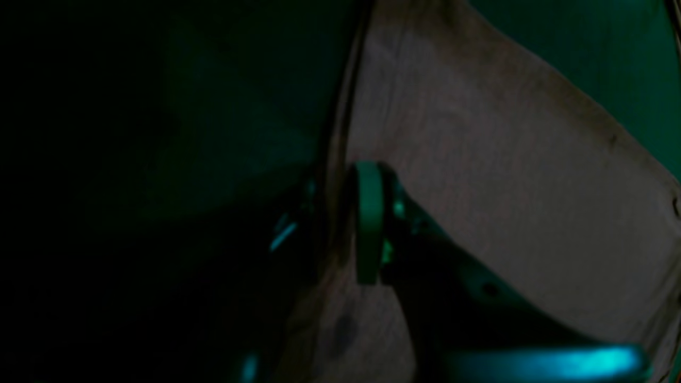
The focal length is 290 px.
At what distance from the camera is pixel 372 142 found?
131 millimetres

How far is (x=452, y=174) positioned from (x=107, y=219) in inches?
5.94

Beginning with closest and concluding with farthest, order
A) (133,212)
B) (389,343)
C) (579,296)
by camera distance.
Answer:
(133,212)
(389,343)
(579,296)

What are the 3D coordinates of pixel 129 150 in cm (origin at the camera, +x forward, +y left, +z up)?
(9.6, 7.3, 1.5)

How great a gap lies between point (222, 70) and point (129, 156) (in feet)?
0.14

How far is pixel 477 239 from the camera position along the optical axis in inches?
6.61

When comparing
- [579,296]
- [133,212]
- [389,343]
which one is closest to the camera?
[133,212]

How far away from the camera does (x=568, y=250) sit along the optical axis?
0.20m

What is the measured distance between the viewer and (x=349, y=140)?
0.12m

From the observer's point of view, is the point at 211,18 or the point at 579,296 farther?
the point at 579,296

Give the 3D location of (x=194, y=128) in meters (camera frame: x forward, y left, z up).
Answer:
(0.103, 0.054, 0.024)

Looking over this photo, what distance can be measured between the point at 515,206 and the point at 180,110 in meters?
0.18

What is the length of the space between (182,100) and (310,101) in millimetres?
46

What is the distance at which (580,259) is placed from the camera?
21.0 cm

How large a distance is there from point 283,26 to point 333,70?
0.082 feet

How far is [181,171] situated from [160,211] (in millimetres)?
16

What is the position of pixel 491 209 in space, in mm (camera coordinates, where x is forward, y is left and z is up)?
(170, -85, -9)

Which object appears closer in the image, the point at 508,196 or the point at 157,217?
the point at 157,217

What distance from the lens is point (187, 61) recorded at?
0.10 m

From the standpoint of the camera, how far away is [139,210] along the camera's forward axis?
0.324ft

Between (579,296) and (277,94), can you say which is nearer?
(277,94)

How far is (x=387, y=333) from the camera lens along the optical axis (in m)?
0.14

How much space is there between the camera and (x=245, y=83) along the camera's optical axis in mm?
107
